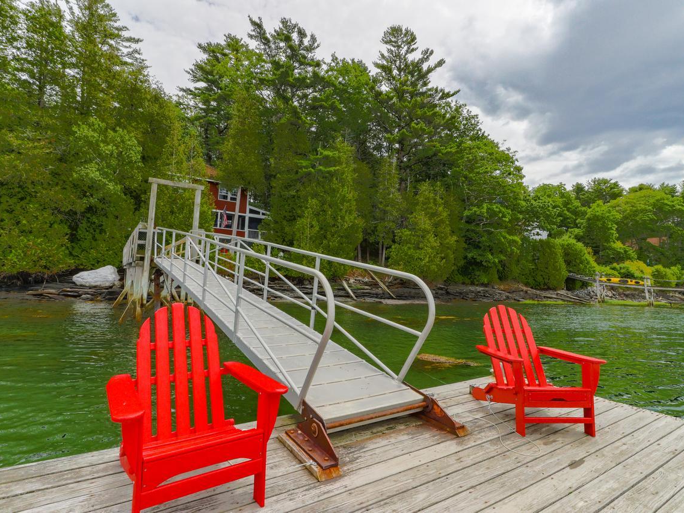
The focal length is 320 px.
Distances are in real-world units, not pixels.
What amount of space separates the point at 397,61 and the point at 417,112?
6.83m

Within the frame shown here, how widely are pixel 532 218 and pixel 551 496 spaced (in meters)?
32.4

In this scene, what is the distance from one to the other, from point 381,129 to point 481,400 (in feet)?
99.6

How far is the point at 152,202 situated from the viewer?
35.7ft

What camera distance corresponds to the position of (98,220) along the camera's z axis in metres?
19.4

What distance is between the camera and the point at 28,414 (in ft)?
14.4

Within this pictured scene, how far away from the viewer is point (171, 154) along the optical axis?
20964mm

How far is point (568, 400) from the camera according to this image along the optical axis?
3.02 metres

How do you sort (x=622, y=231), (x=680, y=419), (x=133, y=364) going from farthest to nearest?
(x=622, y=231), (x=133, y=364), (x=680, y=419)

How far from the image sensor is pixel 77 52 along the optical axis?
1976 cm

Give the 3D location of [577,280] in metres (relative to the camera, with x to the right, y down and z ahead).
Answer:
(24.50, 2.47, 34.25)

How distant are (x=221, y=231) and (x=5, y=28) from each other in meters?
17.7

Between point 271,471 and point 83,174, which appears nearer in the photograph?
point 271,471

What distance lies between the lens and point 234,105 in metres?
26.6

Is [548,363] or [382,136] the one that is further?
[382,136]

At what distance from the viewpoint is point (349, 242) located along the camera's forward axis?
2338 cm

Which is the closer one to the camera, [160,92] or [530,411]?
[530,411]

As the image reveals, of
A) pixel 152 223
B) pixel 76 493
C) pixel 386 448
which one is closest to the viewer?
pixel 76 493

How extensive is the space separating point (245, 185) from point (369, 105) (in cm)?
1304

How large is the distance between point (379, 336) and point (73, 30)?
86.9 ft

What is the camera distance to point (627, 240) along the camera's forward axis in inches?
1890

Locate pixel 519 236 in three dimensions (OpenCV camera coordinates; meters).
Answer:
(16.36, -1.86, 30.28)

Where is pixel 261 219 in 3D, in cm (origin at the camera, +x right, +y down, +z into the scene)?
(-807, -369, 3207)
